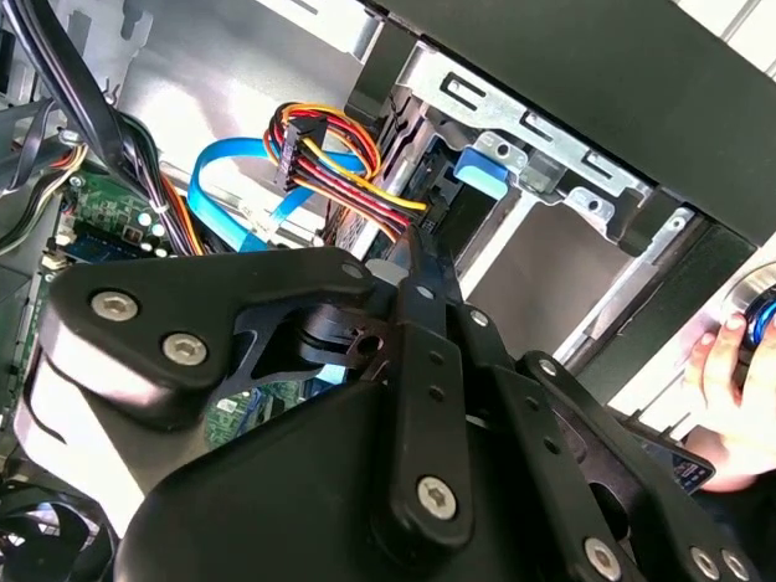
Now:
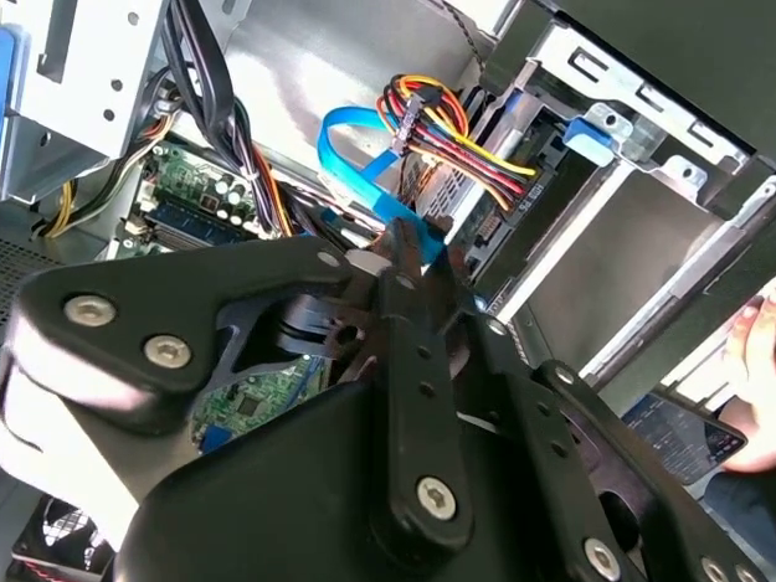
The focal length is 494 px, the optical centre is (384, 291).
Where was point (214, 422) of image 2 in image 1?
hidden
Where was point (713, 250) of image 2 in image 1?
[627, 287]
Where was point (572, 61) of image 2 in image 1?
[446, 87]
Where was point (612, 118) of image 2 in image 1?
[504, 148]
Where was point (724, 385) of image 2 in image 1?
[687, 414]
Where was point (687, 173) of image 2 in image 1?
[592, 205]
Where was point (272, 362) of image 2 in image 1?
on the gripper
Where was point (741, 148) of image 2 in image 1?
[643, 179]
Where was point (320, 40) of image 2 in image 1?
[244, 66]
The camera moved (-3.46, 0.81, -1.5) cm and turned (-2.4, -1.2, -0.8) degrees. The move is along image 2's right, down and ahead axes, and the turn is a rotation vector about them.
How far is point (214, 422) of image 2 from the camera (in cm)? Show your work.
Match in image 1: hidden, so can't triangulate
Estimated depth ≈ 42.6 cm
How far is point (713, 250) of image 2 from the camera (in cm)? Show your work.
Match in image 1: (627, 287)
Lens distortion: small
With the camera's turn undone = (627, 287) rotated by (2.4, 1.2, 0.8) degrees = (640, 270)
Shift in x = 640 − 713 = -73 px
Pixels from centre = 640 − 384 = 256 px
Depth = (focal length × move right − pixels from centre × move ahead) ÷ shift = (494 × (-3.46) − 256 × (-1.5)) ÷ (-73) = (-1709.24 − (-384)) ÷ (-73) = -1325.24 ÷ (-73) = 18.2 cm
